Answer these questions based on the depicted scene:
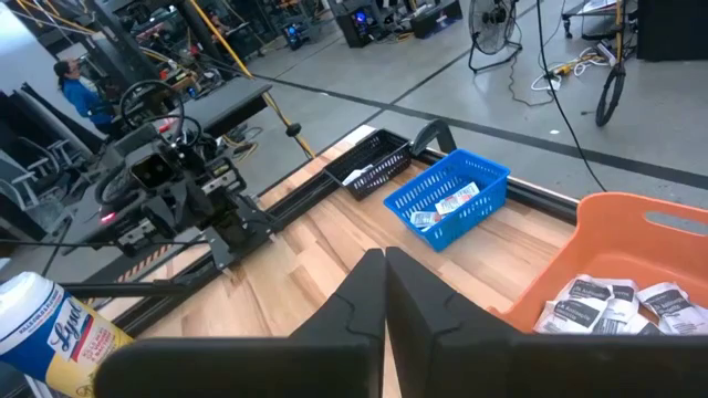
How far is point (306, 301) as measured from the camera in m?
0.539

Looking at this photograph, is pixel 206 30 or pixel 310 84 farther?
pixel 310 84

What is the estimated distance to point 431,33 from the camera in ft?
13.667

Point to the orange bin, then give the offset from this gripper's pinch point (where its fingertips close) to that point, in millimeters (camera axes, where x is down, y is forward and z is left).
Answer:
[603,304], offset (79, 226, -228)

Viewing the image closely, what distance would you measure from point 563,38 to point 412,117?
50.98 inches

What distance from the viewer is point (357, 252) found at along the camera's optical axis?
1.877ft

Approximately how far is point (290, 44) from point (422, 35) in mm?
2769

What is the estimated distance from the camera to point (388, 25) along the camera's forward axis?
4.754 metres

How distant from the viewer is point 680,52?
6.252 ft

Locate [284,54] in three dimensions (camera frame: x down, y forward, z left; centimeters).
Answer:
(-255.5, 621.1, 114.7)

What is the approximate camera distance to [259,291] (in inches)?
23.79

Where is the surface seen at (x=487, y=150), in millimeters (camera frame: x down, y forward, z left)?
(-292, 2061, -788)

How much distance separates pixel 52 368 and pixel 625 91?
253.1 centimetres

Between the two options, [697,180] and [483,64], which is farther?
[483,64]

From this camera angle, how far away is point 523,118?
2152 mm

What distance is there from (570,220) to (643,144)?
1.579m

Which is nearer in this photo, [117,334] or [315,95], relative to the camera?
[117,334]

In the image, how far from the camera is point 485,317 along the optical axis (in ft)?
0.210

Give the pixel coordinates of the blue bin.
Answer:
(447, 203)
